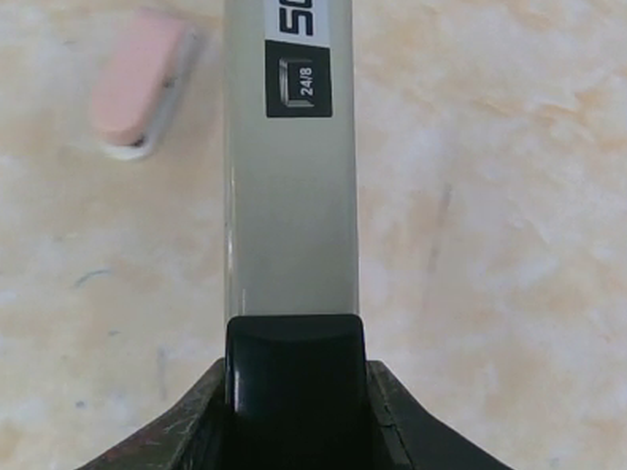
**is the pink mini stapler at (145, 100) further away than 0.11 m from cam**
Yep.

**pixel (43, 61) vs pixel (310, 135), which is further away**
Pixel (43, 61).

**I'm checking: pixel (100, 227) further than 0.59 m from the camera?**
Nope.

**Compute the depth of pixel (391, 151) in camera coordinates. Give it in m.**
Approx. 0.313 m.

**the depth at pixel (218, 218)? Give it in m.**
Approx. 0.296 m.

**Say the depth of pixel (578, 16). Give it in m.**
Approx. 0.336 m.

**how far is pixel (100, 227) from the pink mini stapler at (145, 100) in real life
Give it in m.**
Approx. 0.066 m.

